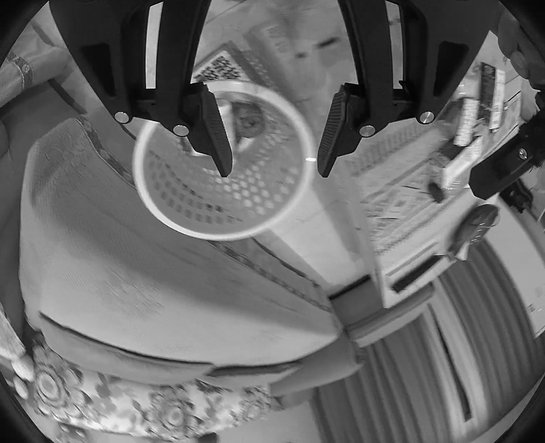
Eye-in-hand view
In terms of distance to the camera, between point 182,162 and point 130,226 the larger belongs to point 182,162.
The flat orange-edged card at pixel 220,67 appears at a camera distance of 14.5 inches.
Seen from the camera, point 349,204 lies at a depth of 13.7 inches.
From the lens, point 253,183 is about 17.2 inches away.
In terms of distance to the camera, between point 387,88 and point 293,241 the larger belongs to point 293,241.
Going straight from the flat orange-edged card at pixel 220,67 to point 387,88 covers 18.3 inches.
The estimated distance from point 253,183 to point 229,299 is 11.2 inches.
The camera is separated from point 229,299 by 19.1 inches.
